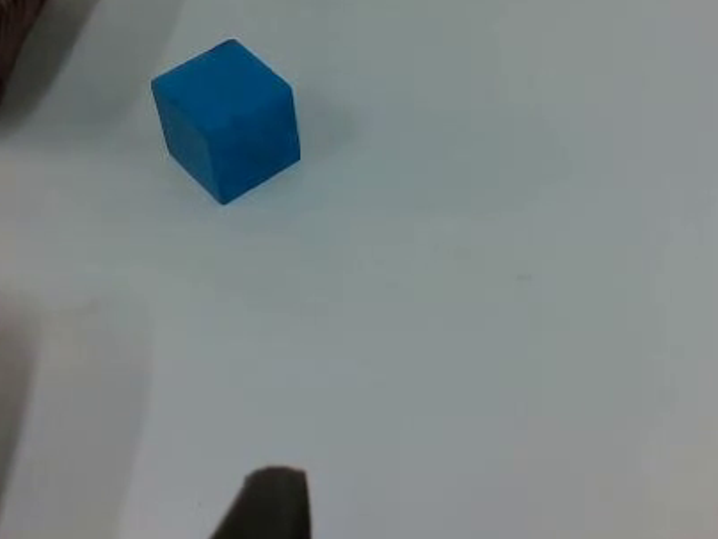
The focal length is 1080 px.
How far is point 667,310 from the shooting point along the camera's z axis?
1.548 ft

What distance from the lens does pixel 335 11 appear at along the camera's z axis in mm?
617

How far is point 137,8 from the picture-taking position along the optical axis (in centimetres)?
62.8

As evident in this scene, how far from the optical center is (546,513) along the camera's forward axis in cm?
41.5

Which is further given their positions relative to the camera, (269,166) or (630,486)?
(269,166)

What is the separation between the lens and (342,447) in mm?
438

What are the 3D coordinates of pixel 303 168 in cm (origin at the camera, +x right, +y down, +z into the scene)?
(-2.8, -5.1, 53.9)

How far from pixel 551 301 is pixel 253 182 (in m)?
0.157

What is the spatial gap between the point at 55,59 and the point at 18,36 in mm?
58

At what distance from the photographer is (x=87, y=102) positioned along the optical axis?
57.9 cm

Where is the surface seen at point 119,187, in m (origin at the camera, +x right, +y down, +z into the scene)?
(-0.119, -0.041, 0.537)

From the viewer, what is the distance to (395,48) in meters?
0.593

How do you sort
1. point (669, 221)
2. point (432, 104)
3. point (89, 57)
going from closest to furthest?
point (669, 221) → point (432, 104) → point (89, 57)

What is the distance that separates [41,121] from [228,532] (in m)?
0.509

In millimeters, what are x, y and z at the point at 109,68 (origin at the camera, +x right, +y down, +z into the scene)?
(-137, -111, 595)

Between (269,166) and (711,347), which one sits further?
(269,166)

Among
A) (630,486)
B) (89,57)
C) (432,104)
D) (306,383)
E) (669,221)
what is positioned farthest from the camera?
(89,57)

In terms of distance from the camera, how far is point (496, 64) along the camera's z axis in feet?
1.903

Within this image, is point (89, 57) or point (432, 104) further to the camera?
point (89, 57)

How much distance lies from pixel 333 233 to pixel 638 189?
147 mm

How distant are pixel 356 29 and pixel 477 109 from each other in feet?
0.308

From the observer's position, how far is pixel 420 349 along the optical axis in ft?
1.529

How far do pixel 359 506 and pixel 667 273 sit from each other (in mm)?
176
